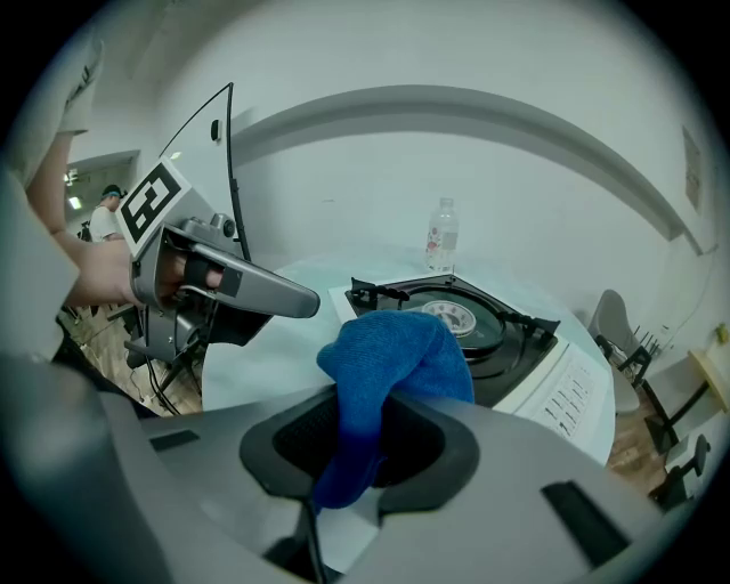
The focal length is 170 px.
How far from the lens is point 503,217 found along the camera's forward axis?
2.166 feet

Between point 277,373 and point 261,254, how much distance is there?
124.0 cm

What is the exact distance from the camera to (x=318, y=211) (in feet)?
2.995

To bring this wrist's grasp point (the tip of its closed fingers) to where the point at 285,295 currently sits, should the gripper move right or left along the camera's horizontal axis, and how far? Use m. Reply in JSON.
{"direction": "left", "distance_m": 0.054}

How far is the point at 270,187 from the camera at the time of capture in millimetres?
905

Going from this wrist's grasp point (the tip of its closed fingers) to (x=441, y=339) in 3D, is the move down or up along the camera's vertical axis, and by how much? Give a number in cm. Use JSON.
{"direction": "up", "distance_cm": 2.8}

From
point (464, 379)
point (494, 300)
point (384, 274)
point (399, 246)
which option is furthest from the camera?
point (399, 246)

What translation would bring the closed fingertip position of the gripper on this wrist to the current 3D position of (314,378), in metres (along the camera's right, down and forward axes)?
(-0.063, 0.057, 0.109)

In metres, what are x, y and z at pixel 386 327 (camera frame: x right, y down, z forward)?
(0.011, 0.017, 0.094)

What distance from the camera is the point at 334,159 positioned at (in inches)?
29.58

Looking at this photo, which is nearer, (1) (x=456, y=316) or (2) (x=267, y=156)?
(1) (x=456, y=316)

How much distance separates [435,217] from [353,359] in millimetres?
469

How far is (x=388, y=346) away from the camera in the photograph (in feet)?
0.287

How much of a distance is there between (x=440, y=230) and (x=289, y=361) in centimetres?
45.7

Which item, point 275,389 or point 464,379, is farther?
point 275,389

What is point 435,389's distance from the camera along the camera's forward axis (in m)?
0.093

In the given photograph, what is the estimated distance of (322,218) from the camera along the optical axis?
926 mm

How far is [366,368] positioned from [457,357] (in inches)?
2.31

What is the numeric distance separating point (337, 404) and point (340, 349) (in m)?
0.030

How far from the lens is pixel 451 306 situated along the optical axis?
0.715 ft

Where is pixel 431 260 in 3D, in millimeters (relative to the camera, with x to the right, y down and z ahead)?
(190, -106, 474)

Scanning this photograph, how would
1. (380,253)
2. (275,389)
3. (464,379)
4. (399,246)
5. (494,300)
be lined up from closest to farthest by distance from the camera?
(464,379)
(275,389)
(494,300)
(380,253)
(399,246)

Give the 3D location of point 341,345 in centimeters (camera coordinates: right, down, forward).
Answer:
(-1.4, 2.7, 9.6)

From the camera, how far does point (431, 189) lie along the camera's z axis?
712 millimetres

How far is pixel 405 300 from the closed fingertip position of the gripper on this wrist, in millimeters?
133

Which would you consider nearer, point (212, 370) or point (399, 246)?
point (212, 370)

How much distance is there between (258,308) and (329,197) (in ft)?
3.079
